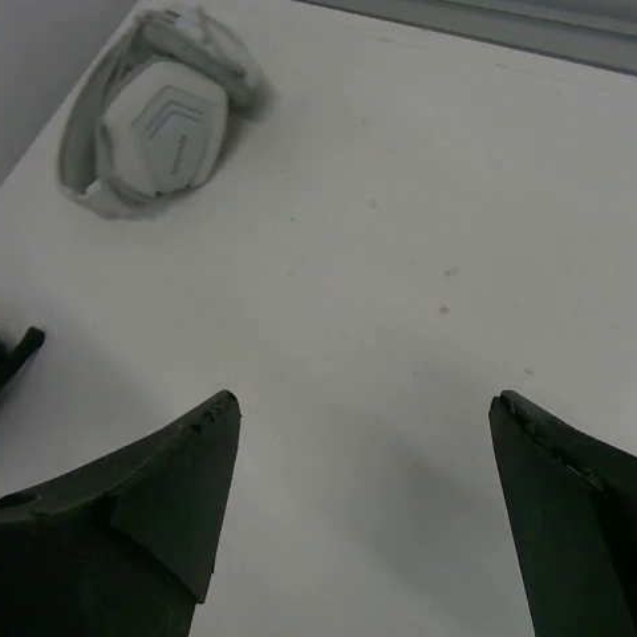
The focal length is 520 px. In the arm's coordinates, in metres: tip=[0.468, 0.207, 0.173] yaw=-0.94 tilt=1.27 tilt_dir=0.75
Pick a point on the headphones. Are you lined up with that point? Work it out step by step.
Headphones: at (142, 140)
Going straight down, the gripper lands at: (481, 475)
Offset right in the image ≈ -0.229 m
Offset up in the image ≈ 0.260 m
Image right, in the arm's axes = (cos(yaw), sin(yaw)) = (cos(-0.94), sin(-0.94)) = (0.590, -0.808)
Image up, in the arm's axes = (-sin(yaw), cos(yaw)) = (0.808, 0.590)
Move = offset right · image right + offset up · image up = -0.229 · (0.590, -0.808) + 0.260 · (0.808, 0.590) = (0.075, 0.338) m
Goal = tip + move = (0.468, 0.207) + (0.075, 0.338) = (0.543, 0.545) m
Distance to move = √(0.075² + 0.338²) = 0.346 m
Lined up (within 0.02 m)? 0.346 ≥ 0.02, so no
